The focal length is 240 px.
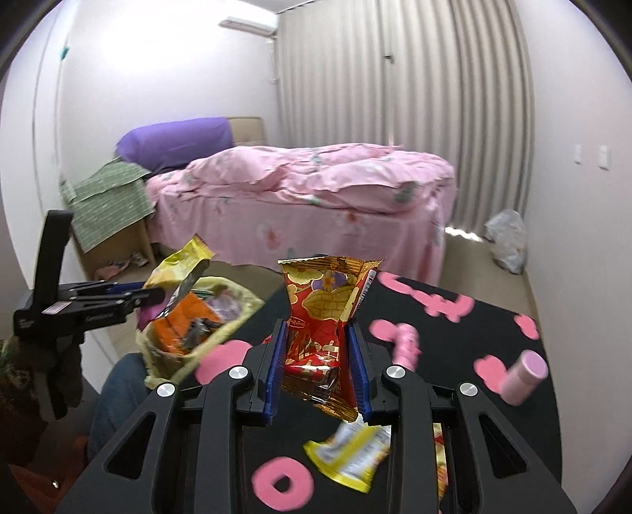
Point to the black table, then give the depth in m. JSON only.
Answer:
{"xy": [493, 328], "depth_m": 0.359}

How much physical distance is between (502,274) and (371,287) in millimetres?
1516

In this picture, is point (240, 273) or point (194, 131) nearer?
point (240, 273)

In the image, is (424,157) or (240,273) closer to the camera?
(240,273)

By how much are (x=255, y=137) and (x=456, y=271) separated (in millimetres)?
2307

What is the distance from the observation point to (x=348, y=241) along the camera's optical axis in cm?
66.4

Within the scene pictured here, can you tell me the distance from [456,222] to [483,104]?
3.858ft

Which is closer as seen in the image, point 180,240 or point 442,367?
point 442,367

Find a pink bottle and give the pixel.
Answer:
(521, 375)

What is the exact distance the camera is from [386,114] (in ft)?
6.378

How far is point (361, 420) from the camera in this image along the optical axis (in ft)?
0.672

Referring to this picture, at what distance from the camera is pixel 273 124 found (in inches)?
101.18

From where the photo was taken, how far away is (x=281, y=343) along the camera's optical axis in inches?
4.04

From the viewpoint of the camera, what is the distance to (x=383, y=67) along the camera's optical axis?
170.2 centimetres

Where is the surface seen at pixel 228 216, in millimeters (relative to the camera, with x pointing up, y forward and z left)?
(199, 929, 357)

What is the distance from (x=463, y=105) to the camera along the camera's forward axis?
59.11 inches

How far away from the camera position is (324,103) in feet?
7.273

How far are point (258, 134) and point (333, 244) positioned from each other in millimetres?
2264

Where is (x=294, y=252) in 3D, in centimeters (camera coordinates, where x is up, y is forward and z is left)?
(4.4, 79.8, 7.2)

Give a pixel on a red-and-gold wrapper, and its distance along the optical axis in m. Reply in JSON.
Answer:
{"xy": [327, 316], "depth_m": 0.118}
